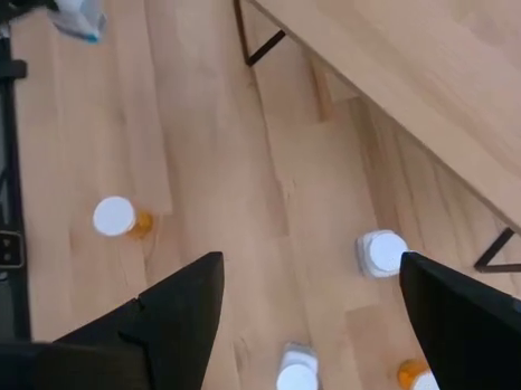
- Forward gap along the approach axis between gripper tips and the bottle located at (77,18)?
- 30.9 centimetres
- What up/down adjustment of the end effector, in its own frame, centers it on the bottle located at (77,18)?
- up: 10.3 centimetres
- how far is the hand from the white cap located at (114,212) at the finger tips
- 34.6 centimetres
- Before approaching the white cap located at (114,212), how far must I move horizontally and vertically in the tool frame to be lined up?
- left: 19.5 centimetres, down: 9.4 centimetres
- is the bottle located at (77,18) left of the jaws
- yes
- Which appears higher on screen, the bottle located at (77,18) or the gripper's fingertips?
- the bottle located at (77,18)
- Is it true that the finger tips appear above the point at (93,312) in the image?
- yes
